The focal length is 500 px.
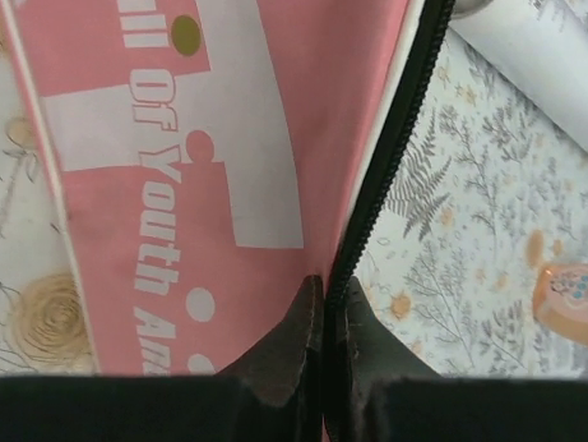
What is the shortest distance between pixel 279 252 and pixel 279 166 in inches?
1.15

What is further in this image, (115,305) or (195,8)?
(115,305)

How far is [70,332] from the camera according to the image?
0.222 metres

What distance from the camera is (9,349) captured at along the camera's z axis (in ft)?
0.685

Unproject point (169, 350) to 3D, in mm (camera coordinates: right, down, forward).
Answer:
(-52, 54, 212)

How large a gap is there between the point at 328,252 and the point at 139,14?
0.122m

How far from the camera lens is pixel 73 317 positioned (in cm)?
22.2

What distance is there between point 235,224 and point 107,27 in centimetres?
8.8

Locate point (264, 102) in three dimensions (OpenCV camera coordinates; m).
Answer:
(-0.009, -0.039, 0.166)

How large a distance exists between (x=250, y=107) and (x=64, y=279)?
114mm

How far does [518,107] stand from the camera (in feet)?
1.425

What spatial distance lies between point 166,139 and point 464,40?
0.274 metres

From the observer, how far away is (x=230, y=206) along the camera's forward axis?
0.184 metres

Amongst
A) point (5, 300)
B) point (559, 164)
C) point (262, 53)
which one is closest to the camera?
point (262, 53)

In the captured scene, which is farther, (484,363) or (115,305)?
(484,363)

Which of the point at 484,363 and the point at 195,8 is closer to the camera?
the point at 195,8

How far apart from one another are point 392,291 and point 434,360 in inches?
3.51

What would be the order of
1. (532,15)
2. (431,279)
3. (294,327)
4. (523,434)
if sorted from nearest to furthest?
(523,434) < (294,327) < (532,15) < (431,279)

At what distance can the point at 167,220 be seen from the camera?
0.667 ft

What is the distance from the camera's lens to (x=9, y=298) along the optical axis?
0.207m

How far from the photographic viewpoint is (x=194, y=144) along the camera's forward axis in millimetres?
189

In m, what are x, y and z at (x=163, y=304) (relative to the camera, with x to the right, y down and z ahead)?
(-0.053, 0.035, 0.211)

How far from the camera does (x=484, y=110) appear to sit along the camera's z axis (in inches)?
15.78
